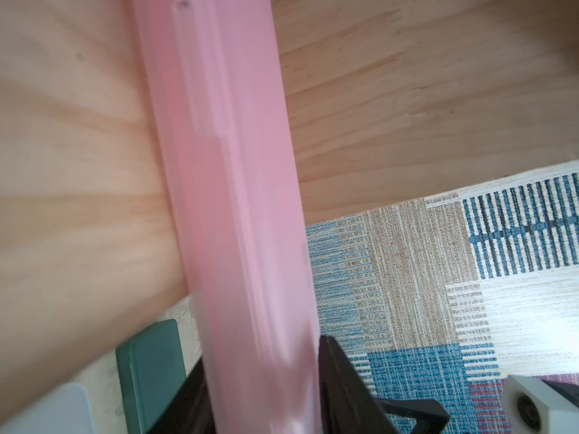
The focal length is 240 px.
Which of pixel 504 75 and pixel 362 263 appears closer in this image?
pixel 504 75

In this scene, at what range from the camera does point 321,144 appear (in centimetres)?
13.8

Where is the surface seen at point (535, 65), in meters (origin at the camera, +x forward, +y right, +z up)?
(0.117, 0.112, 0.065)

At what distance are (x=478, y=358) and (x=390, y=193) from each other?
60.5cm

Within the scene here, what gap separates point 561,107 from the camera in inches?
4.62

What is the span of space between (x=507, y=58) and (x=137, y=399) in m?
0.37

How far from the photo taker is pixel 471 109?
12.3cm

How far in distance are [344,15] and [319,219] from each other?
0.10 m

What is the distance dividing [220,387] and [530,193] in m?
0.66

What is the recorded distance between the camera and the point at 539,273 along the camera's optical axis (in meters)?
0.51

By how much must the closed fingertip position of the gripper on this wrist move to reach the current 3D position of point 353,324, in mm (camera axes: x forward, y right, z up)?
(486, 153, -186)

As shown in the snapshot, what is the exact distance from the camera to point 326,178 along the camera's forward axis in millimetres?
140

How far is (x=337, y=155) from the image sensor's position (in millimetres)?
137

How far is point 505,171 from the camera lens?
124mm

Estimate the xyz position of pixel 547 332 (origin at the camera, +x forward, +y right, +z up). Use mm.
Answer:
(518, 507, -213)

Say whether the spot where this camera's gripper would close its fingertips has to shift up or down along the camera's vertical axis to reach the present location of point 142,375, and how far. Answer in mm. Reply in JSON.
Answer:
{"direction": "down", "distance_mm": 107}

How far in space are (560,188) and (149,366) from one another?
2.395 feet

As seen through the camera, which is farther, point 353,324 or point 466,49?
point 353,324

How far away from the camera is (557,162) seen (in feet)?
0.39

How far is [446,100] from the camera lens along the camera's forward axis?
0.12 m

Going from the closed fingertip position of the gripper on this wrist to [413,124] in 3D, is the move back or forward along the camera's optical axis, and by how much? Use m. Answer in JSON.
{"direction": "forward", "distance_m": 0.032}

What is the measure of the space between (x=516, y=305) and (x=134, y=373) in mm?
673

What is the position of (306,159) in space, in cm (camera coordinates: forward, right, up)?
(14.1, 0.9, 3.2)

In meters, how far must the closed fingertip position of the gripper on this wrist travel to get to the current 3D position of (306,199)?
0.08

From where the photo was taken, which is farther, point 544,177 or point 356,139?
point 544,177
